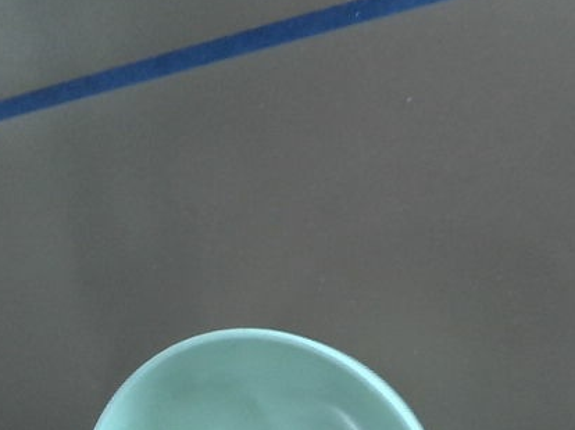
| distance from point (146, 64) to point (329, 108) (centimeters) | 9.2 |
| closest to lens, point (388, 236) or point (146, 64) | point (388, 236) |
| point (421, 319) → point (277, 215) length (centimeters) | 7.5 |
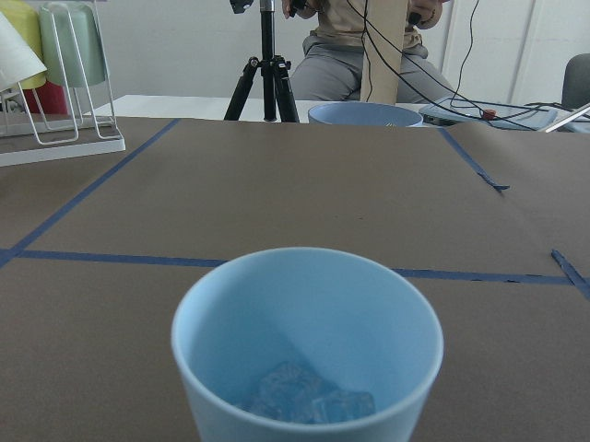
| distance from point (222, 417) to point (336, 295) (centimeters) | 6.5 |
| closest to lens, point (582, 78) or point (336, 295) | point (336, 295) |
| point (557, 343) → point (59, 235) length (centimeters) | 35.3 |
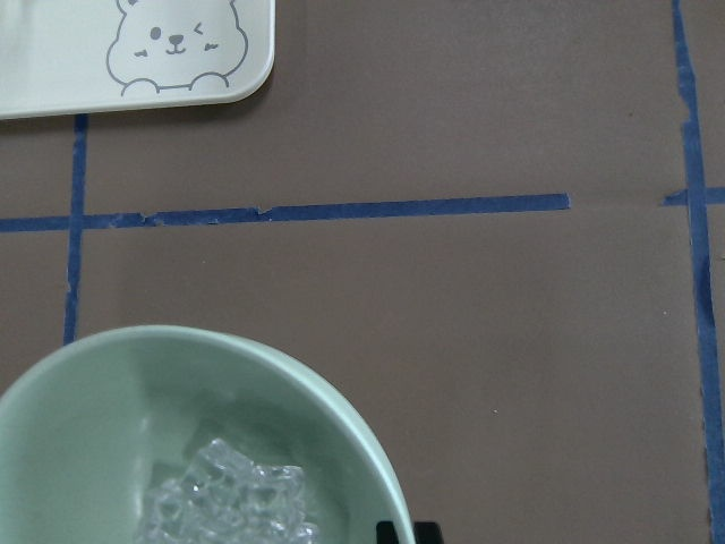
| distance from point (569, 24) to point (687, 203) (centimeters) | 13.3 |
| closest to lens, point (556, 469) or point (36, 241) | point (556, 469) |
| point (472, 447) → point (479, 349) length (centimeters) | 5.7 |
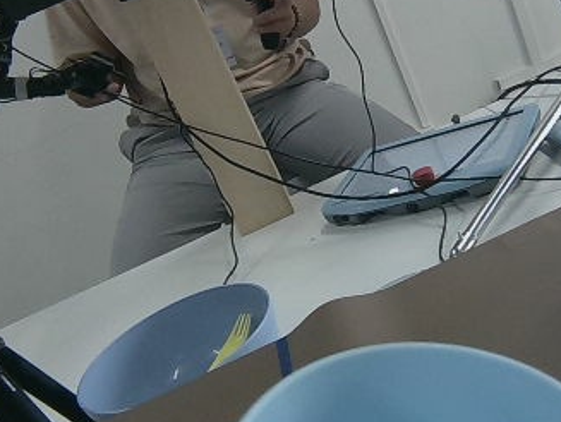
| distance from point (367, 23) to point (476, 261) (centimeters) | 198.9 |
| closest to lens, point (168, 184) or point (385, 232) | point (385, 232) |
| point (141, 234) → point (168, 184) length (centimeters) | 11.5 |
